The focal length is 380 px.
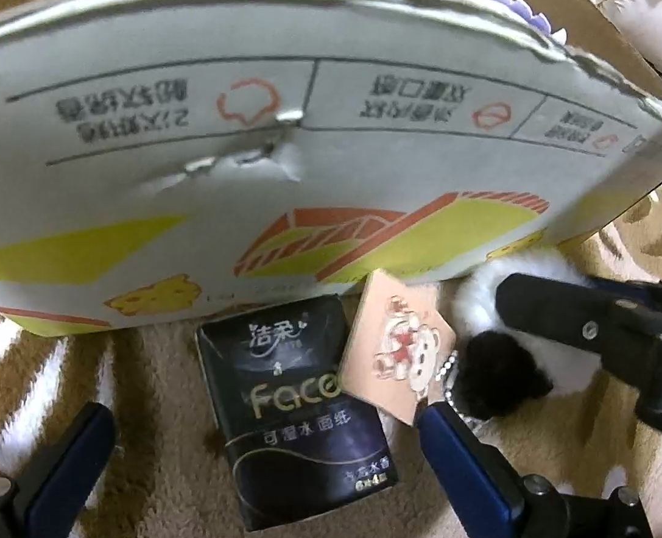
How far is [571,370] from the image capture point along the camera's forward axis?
0.353 ft

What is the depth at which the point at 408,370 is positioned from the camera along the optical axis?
11.1 cm

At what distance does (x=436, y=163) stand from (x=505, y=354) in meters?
0.08

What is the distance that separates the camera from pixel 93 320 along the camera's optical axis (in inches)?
3.88

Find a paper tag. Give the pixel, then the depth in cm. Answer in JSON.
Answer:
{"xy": [402, 345], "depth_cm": 11.1}

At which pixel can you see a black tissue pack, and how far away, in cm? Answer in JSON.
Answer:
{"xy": [298, 407], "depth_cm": 9.9}

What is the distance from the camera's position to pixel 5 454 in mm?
83

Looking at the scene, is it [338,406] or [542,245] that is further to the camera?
[542,245]

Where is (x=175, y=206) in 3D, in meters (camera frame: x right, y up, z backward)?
(-0.026, 0.011, -0.059)

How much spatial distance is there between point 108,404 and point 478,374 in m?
0.13

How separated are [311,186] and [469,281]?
95 mm

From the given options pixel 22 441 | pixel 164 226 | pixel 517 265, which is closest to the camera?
pixel 164 226

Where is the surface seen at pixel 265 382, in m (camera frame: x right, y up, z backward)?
(-0.018, -0.032, -0.101)

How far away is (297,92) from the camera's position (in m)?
0.04

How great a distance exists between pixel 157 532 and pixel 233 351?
0.07 m

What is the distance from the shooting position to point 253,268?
92mm

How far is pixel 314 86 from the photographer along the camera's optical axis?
4.2 centimetres

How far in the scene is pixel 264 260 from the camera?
90 millimetres

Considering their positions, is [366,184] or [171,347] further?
[171,347]
